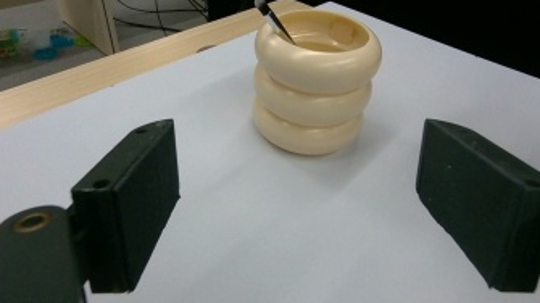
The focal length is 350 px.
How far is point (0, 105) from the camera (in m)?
0.364
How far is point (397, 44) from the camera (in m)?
0.502
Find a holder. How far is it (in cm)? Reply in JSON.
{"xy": [315, 81], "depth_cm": 25.3}
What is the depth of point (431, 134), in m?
0.095
